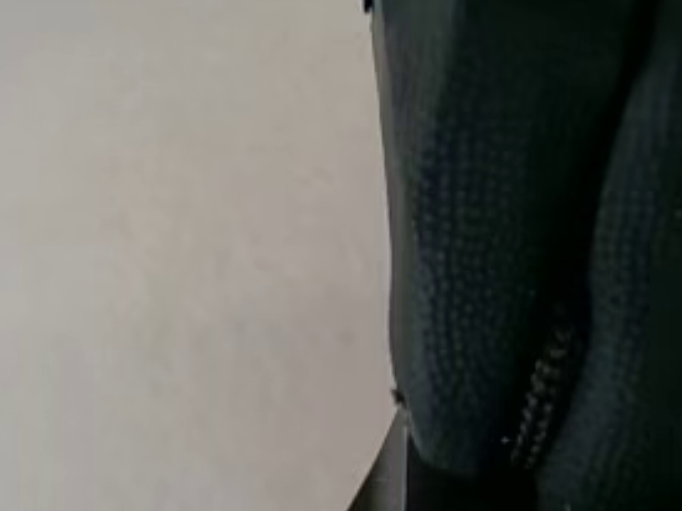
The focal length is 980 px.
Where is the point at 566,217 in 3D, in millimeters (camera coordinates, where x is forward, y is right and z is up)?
(60, 14, 2)

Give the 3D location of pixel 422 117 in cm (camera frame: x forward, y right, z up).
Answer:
(6.1, 0.5, 0.9)

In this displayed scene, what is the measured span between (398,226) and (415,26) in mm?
13

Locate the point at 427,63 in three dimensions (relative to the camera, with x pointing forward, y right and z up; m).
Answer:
(0.061, 0.005, 0.012)

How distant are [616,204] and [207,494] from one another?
0.150 metres

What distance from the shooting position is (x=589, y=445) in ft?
0.203

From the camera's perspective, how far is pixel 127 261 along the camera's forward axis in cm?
24.5

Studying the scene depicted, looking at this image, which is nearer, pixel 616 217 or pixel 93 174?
pixel 616 217

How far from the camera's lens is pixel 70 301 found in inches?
9.39

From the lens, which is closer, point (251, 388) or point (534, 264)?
point (534, 264)

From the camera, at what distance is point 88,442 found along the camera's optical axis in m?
0.207

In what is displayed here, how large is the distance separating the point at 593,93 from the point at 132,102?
24.8 centimetres

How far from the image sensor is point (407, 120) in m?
0.062

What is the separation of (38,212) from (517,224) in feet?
0.736

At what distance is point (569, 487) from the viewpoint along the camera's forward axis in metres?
0.063

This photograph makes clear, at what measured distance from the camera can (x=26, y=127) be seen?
29.3 centimetres

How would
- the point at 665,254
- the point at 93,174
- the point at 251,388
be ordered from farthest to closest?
1. the point at 93,174
2. the point at 251,388
3. the point at 665,254

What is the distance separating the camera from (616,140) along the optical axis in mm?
60

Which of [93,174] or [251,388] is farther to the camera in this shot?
[93,174]

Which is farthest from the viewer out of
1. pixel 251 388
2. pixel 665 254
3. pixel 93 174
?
pixel 93 174

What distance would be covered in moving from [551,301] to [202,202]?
0.203 metres

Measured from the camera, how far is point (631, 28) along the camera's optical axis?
6.0 centimetres

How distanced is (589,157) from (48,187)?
232mm
